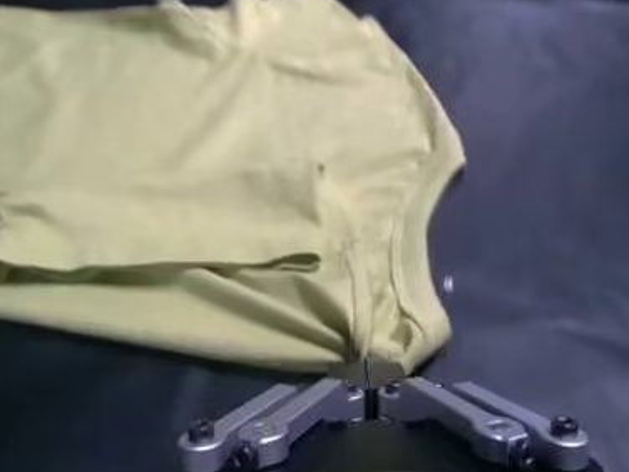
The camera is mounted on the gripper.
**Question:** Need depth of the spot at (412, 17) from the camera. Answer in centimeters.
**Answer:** 45.6 centimeters.

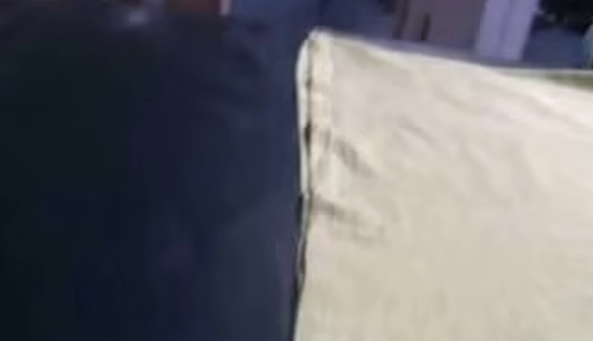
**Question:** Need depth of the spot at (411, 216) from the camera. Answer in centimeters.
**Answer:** 39.0 centimeters.

